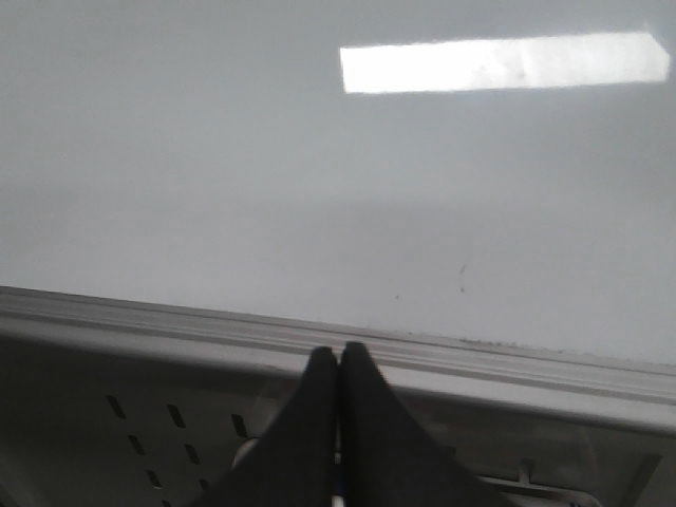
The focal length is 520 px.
When the point at (530, 221) and the point at (37, 92) are compared by camera distance, the farther is the point at (37, 92).
The point at (76, 255) appears at a camera distance of 8.2 inches.
The point at (354, 251) sits 7.6 inches from the camera.
The real-world distance between the point at (393, 386) and the point at (530, 221) is approximately 3.2 inches.
